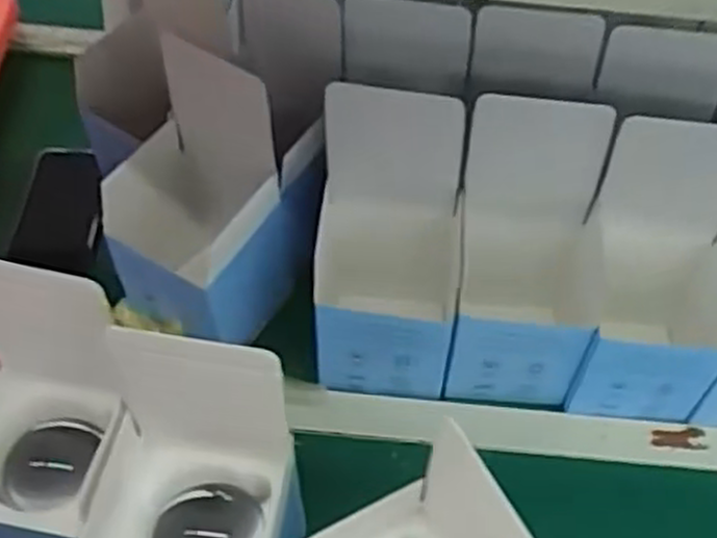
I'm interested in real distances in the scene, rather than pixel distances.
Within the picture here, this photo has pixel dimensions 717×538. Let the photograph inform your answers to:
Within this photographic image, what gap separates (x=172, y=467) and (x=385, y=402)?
21.5 centimetres

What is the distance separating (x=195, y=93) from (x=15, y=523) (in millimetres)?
330

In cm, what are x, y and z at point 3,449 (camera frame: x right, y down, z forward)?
(-23.7, 12.2, 57.2)

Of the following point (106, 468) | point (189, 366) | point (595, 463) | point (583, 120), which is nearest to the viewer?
point (189, 366)

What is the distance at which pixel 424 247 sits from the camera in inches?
27.81

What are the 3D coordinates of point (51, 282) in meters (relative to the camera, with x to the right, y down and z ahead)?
(-0.172, 0.009, 0.486)

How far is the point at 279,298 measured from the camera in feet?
2.468

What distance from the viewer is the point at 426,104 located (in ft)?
1.929

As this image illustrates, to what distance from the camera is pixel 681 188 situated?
0.623 m

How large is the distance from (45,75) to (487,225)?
0.541m

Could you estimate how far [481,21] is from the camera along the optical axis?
65.8cm

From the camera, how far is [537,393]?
0.689m

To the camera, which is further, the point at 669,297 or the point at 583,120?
the point at 669,297

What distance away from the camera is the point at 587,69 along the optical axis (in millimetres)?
673

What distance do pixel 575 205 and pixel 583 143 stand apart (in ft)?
0.200

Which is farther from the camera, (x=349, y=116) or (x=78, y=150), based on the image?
(x=78, y=150)

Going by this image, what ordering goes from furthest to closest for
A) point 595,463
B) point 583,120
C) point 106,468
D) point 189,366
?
point 595,463, point 583,120, point 106,468, point 189,366

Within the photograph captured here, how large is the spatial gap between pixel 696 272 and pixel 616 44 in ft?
0.650

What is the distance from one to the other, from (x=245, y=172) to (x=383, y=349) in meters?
0.174

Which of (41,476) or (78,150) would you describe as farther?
(78,150)

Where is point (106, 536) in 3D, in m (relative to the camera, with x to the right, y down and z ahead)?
(-0.156, 0.166, 0.521)

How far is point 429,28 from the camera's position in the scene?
2.224 ft

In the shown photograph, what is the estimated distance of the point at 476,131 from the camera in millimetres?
617
